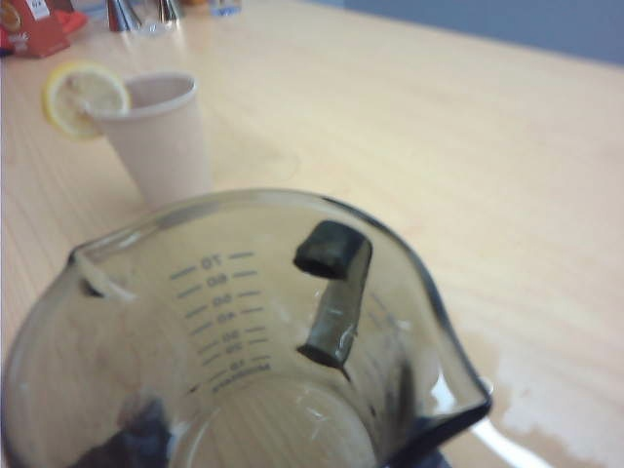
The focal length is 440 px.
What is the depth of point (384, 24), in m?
0.73
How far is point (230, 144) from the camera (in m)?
0.45
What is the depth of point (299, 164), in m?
0.41
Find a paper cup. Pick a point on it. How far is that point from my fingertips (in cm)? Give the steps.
Where the fingertips would meet: at (276, 405), depth ≈ 9.6 cm
Paper cup: at (157, 136), depth ≈ 30.3 cm
Ahead = object depth - fingertip depth = 30.3 - 9.6 = 20.7 cm
Right of the fingertips ≈ -10.0 cm
Down from the fingertips ≈ -10.2 cm
Distance = sqrt(ahead^2 + right^2 + down^2) = sqrt(20.7^2 + (-10.0)^2 + (-10.2)^2) = 25.2 cm
